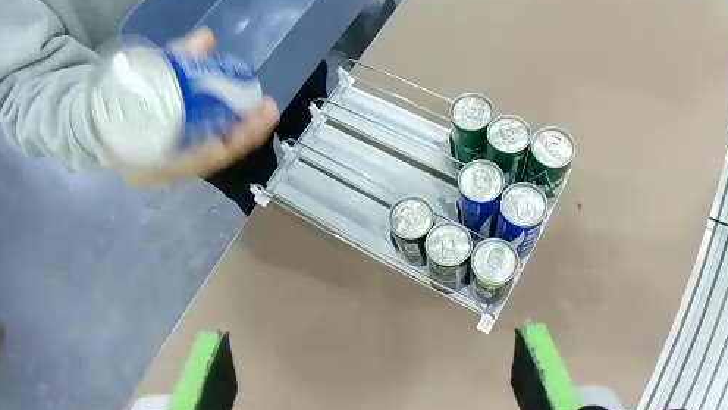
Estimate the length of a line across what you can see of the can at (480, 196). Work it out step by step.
Real span ≈ 4.2 cm
Endpoints: (460, 191), (497, 201)
Apparent span = √((497 − 460)² + (201 − 191)²) = 38 px
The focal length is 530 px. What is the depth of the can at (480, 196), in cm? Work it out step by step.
Distance = focal length × real span ÷ apparent span = 530 × 4.2 ÷ 38 = 58.6 cm
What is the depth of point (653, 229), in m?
0.659
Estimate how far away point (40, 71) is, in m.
0.477
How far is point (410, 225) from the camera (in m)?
0.586
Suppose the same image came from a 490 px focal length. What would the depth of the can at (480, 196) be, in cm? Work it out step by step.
Distance = focal length × real span ÷ apparent span = 490 × 4.2 ÷ 38 = 54.2 cm
